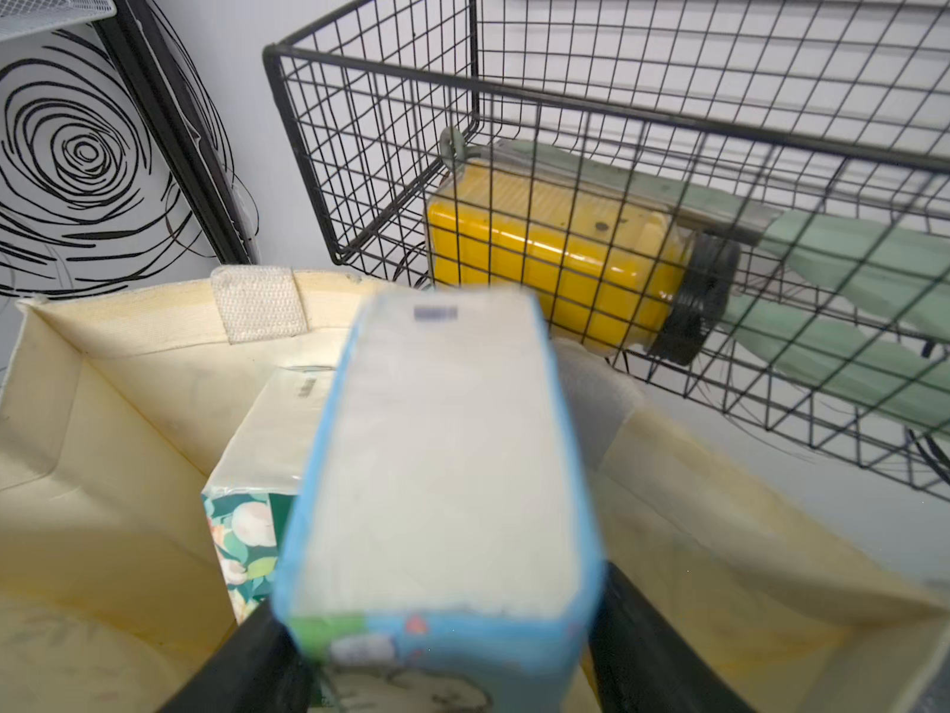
Q: Could you work out how far sideways the hand has to go to line up with the canvas bag at pixel 57,573?
A: left 185 mm
Q: Compute the distance along the gripper's forward axis from the finger tips to the canvas bag at pixel 57,573.
A: 60 mm
